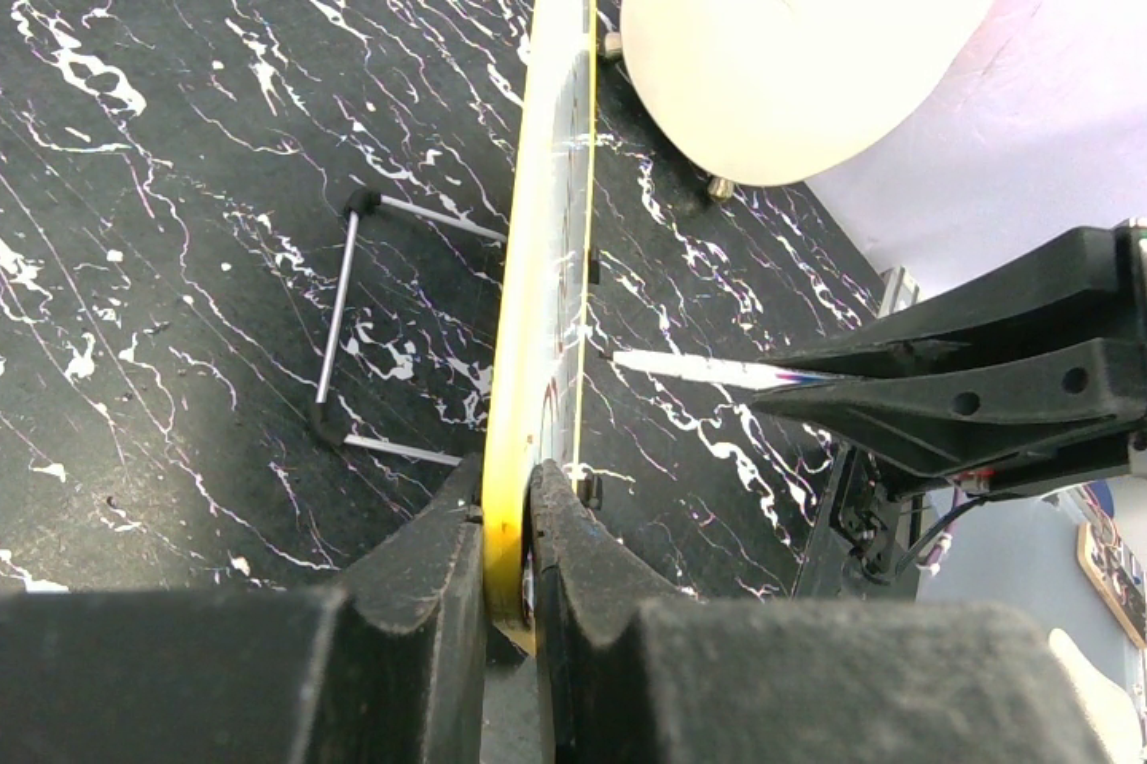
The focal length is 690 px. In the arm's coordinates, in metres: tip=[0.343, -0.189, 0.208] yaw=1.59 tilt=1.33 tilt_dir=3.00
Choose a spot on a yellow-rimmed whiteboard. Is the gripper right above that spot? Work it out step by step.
Yellow-rimmed whiteboard: pixel (542, 317)
Where the gripper would land: (260, 575)
Error right in the image ≈ -0.012 m, ignoring height (the point only appears right of the landing spot because of the viewpoint)
Error up in the image ≈ 0.020 m
Image right, in the arm's axes = (cos(yaw), sin(yaw)) = (cos(1.59), sin(1.59)) = (-0.019, 1.000)
Image up, in the arm's axes = (-sin(yaw), cos(yaw)) = (-1.000, -0.019)
Move = error right · image right + error up · image up = -0.012 · (-0.019, 1.000) + 0.020 · (-1.000, -0.019) = (-0.020, -0.012) m
Goal = tip + move = (0.343, -0.189) + (-0.020, -0.012) = (0.323, -0.201) m
Distance to move = √((-0.020)² + (-0.012)²) = 0.023 m
Lined up (within 0.02 m)? 0.023 ≥ 0.02, so no
